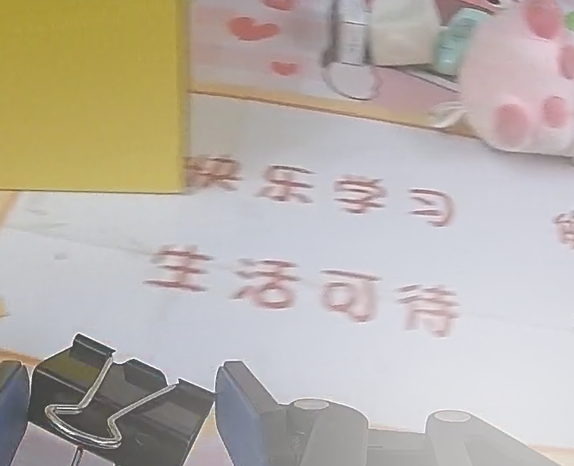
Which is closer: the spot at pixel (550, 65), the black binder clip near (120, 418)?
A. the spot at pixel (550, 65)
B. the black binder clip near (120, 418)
B.
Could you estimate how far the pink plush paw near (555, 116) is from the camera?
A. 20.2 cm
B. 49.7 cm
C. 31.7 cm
C.
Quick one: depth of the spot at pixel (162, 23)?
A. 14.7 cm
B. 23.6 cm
B.
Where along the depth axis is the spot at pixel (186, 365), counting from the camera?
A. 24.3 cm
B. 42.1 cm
A.
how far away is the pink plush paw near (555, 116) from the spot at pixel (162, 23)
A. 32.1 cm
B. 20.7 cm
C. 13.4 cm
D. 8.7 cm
B.
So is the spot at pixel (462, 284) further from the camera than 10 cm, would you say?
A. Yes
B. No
A.
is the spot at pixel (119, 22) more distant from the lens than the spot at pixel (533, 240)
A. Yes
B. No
B.
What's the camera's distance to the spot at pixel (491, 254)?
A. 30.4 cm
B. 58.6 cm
A.
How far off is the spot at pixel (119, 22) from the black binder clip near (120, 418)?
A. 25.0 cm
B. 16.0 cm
B.
